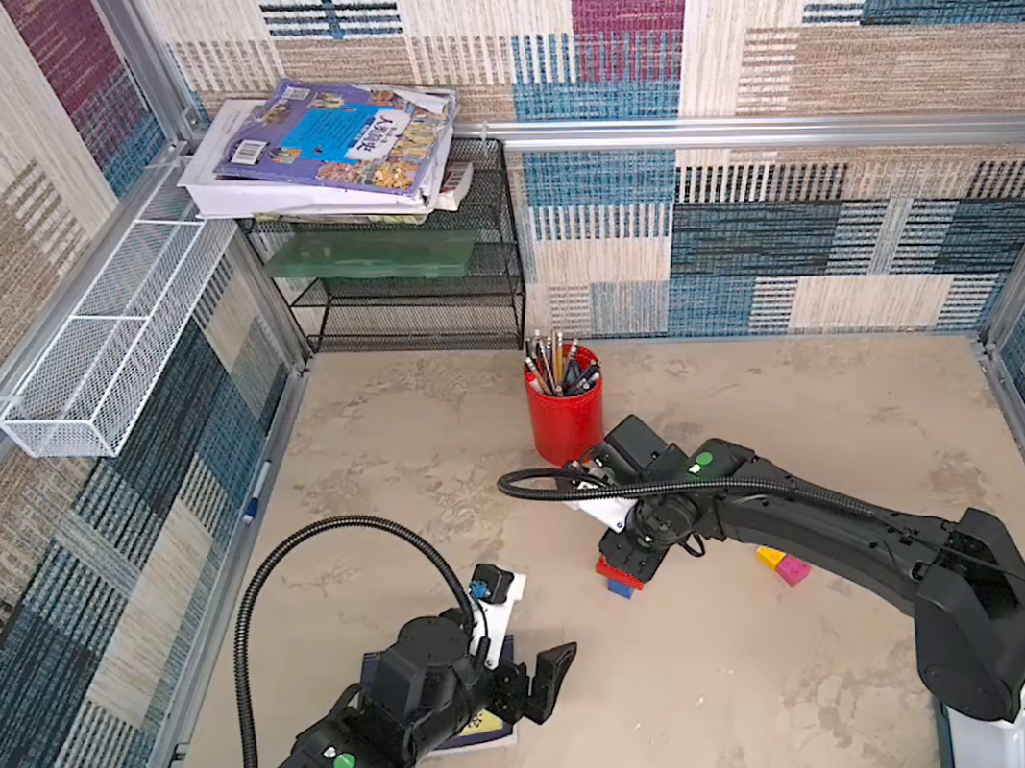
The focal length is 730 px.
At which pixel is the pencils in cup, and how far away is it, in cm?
(555, 366), 102.3 cm
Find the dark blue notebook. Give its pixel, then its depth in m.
(487, 725), 0.826 m
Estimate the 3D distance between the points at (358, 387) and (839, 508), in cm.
86.6
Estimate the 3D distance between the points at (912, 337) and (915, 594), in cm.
86.8
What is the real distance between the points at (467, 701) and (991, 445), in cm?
85.8
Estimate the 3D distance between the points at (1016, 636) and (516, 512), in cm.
67.1
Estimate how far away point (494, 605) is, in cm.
67.6
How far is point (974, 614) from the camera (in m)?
0.491
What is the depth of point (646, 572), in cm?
78.2
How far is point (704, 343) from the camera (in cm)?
125.6
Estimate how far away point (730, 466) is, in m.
0.645
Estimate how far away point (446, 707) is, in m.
0.619
